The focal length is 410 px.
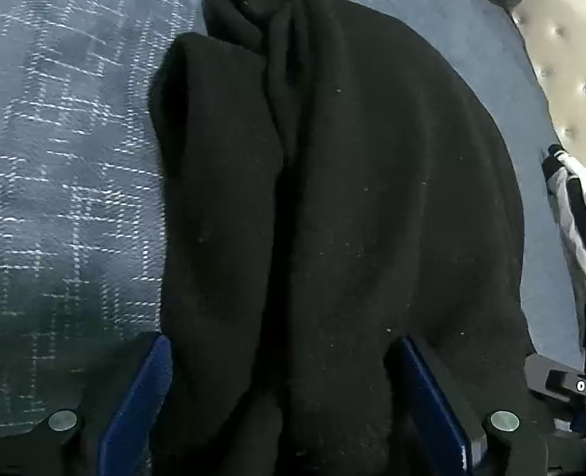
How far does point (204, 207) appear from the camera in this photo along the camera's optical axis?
0.364ft

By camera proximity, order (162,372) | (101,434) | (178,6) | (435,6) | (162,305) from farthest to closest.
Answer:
1. (435,6)
2. (178,6)
3. (162,305)
4. (162,372)
5. (101,434)

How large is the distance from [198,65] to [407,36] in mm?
95

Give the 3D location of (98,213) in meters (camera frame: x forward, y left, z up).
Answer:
(0.107, 0.055, 0.007)

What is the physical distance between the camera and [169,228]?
124mm

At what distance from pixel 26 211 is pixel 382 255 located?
0.100 meters

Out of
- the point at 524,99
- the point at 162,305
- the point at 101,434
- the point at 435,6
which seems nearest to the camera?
the point at 101,434

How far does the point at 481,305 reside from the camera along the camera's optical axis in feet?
0.441

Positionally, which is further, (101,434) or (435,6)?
(435,6)

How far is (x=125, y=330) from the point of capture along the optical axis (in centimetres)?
10.8

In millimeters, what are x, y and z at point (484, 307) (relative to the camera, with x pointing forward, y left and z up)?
(134, -69, -25)

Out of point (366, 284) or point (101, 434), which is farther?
point (366, 284)

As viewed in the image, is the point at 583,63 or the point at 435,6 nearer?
the point at 435,6

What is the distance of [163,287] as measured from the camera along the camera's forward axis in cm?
11.9

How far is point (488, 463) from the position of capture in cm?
6.5

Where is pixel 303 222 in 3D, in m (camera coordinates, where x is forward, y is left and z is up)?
(0.110, -0.003, 0.004)

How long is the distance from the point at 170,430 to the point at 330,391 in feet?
0.151

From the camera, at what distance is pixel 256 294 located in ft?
0.354

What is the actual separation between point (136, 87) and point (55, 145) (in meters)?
0.036

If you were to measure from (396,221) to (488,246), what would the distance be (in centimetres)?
4.6

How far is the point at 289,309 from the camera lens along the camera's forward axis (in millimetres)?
104

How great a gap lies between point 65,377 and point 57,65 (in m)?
0.090

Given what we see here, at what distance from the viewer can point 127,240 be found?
113mm
